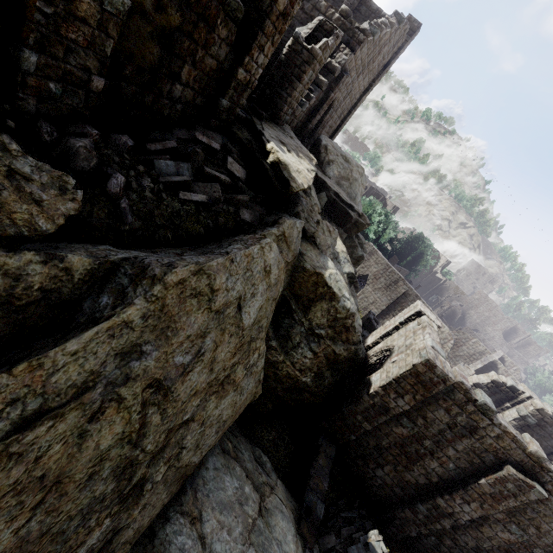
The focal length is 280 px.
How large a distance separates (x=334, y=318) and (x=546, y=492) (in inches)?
392

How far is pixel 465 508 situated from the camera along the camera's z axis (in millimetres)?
11125

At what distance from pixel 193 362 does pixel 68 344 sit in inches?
96.5

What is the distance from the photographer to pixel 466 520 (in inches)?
443

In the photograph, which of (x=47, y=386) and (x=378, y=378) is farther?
(x=378, y=378)

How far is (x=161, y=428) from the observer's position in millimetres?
5289

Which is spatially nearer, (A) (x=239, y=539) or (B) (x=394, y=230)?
(A) (x=239, y=539)

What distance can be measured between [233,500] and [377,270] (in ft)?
101

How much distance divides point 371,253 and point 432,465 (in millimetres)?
26529

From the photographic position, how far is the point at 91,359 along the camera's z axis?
3816 mm

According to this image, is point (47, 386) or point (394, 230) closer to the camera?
point (47, 386)

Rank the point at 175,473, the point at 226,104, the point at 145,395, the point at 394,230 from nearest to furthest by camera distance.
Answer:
the point at 145,395 < the point at 175,473 < the point at 226,104 < the point at 394,230

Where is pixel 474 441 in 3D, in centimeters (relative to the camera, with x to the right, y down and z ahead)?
(765, 635, 1067)

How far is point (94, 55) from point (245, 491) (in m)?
11.1

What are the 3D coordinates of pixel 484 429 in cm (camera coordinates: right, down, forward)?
(783, 575, 1042)

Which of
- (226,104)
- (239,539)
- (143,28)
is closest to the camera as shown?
(143,28)

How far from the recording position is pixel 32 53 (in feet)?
13.3

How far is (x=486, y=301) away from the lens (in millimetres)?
75562

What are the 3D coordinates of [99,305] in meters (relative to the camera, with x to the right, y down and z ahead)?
(-2.55, 0.42, 4.00)

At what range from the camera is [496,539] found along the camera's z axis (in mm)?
11406

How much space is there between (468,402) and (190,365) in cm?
1059

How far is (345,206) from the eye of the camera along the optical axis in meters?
18.1

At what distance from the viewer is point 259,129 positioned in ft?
36.4
